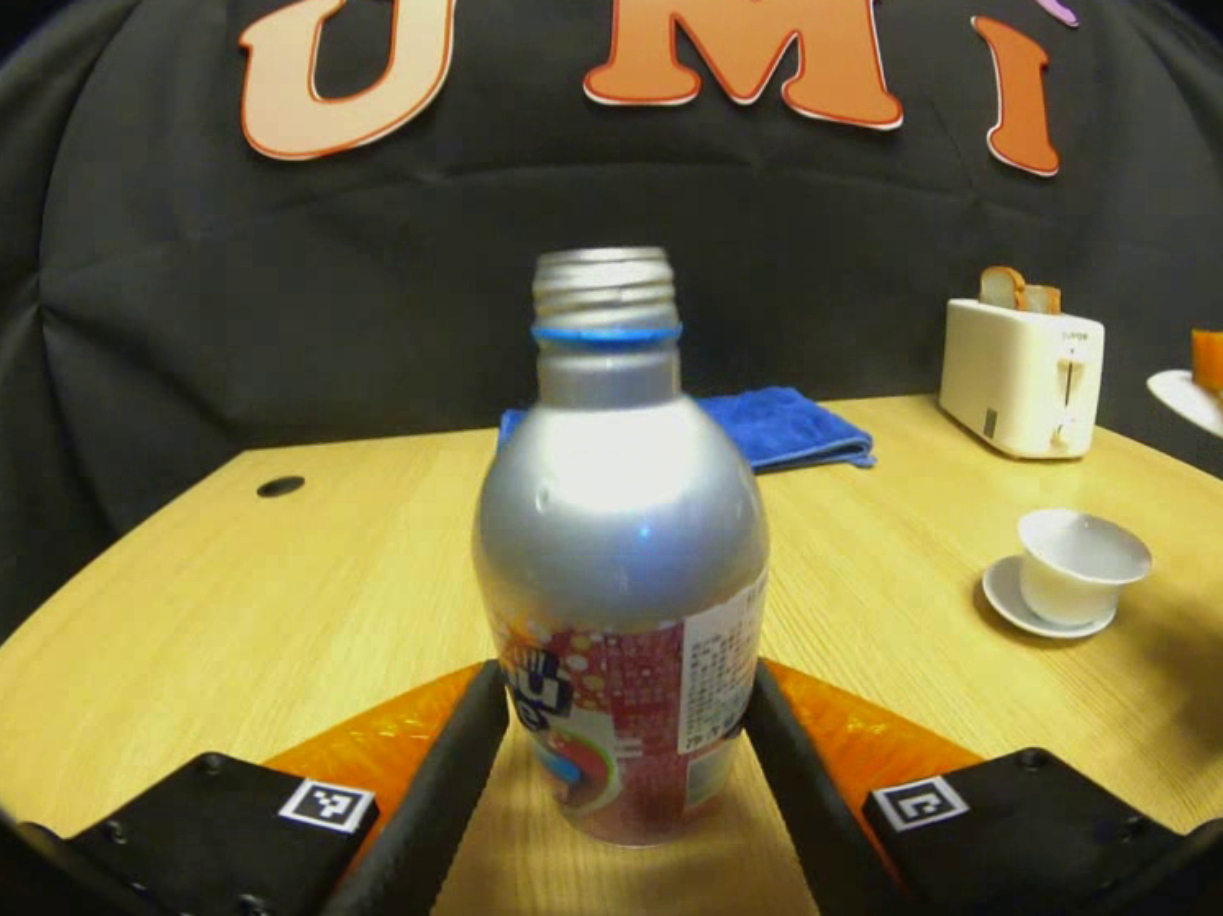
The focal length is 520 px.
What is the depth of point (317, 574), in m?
0.34
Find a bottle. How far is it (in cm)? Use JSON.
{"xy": [623, 508], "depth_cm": 9.1}
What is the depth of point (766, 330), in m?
0.64
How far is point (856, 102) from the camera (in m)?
0.50
